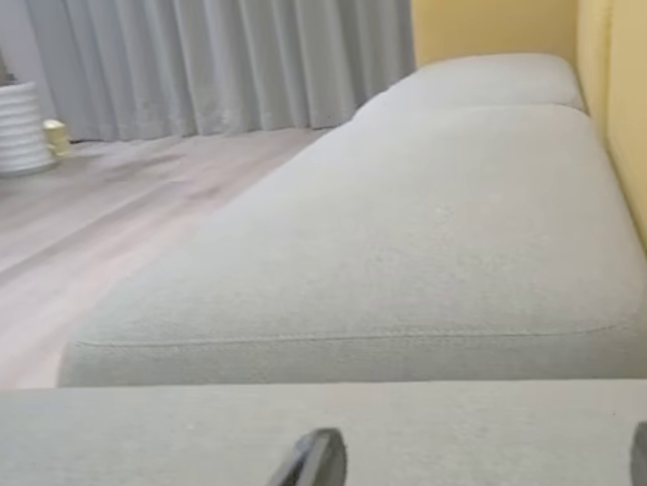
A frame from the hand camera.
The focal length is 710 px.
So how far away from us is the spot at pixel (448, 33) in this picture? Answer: 282.0 centimetres
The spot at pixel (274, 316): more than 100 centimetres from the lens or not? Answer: no
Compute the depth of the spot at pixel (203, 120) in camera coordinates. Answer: 412.5 centimetres
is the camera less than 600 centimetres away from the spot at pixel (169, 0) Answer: yes
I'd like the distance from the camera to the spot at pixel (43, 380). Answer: 142.5 centimetres
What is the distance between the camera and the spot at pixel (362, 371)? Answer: 58.2 centimetres
